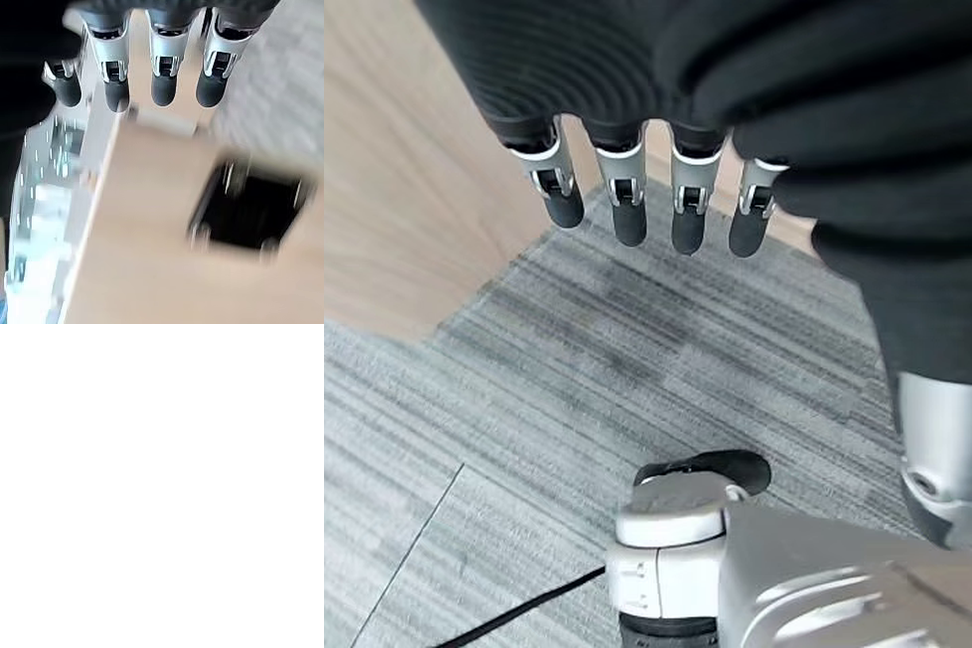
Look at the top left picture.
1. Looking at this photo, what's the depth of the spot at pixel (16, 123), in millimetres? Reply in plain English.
The depth of the spot at pixel (16, 123) is 58 millimetres.
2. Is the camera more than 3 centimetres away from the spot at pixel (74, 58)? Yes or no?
yes
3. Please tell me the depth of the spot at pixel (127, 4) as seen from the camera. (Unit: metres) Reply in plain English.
The distance between the lens and the spot at pixel (127, 4) is 0.078 metres.
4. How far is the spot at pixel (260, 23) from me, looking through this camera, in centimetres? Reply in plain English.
Relative to the camera, the spot at pixel (260, 23) sits at a depth of 11.3 centimetres.
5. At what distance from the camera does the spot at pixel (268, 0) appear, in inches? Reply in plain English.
In this image, the depth of the spot at pixel (268, 0) is roughly 3.5 inches.
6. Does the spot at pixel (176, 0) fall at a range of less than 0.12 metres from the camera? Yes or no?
yes
